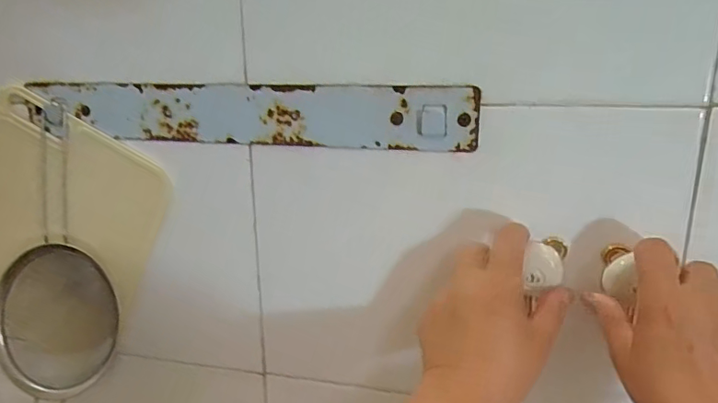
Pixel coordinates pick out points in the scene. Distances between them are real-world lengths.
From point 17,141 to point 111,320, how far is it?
0.19 metres

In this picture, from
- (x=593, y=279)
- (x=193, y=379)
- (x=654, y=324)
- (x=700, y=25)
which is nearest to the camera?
(x=654, y=324)

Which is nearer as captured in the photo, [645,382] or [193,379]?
[645,382]

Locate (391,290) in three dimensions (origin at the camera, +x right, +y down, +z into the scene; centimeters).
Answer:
(2.8, 7.5, 44.1)

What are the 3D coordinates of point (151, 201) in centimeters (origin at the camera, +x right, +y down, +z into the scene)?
(-19.3, 0.0, 48.4)

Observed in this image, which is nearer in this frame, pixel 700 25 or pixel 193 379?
pixel 700 25

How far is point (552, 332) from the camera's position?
0.36 m

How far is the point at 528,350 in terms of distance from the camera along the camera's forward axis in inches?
13.23

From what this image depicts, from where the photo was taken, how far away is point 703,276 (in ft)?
1.08

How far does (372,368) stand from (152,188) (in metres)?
0.26

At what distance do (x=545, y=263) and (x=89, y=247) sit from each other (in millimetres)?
401

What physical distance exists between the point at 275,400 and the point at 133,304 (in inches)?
6.45

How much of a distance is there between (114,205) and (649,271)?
0.44 metres

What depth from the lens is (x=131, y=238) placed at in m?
0.49

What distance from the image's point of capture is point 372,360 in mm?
454

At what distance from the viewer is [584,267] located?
0.39m

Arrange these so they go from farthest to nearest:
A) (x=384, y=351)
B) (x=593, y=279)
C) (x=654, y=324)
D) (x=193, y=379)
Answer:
(x=193, y=379), (x=384, y=351), (x=593, y=279), (x=654, y=324)

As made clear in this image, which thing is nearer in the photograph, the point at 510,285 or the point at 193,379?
the point at 510,285

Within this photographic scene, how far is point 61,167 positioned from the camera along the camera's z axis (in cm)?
46.8

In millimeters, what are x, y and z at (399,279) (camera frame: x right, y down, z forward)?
(34, 65, 437)

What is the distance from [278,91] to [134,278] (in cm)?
23.7

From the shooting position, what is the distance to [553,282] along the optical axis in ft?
1.26

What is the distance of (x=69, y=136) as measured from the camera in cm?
46.0
